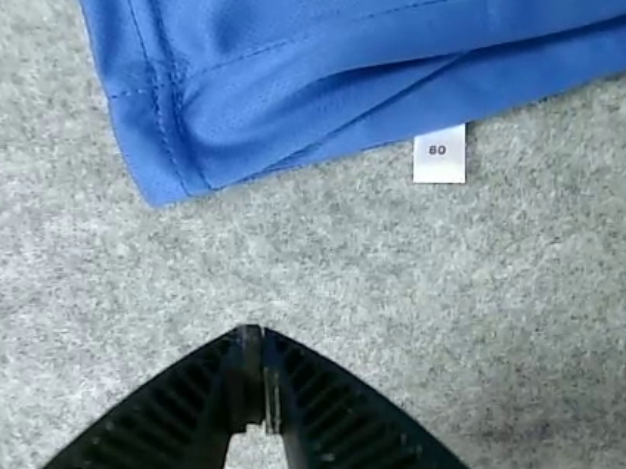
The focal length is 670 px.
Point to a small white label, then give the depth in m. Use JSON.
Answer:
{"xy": [439, 155], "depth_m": 0.192}

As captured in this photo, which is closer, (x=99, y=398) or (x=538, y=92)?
(x=538, y=92)

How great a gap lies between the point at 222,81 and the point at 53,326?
9.6cm

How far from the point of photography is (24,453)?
0.739 feet

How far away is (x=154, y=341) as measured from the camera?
0.693ft

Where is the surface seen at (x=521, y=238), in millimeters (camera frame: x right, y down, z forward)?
(61, 1, 200)

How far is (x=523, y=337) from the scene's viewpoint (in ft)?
0.69

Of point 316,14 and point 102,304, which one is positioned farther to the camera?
point 102,304

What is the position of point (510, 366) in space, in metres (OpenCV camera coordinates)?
(0.062, 0.042, 0.214)

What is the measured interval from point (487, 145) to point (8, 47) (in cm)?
13.6

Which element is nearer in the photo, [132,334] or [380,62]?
[380,62]

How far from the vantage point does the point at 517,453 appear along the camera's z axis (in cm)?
22.5

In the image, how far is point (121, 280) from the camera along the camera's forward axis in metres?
0.20

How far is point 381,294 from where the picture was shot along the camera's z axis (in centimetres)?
20.6

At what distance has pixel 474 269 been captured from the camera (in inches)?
8.01

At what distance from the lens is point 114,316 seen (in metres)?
0.21

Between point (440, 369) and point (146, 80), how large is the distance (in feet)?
0.41

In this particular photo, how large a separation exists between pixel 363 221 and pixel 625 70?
0.08 metres
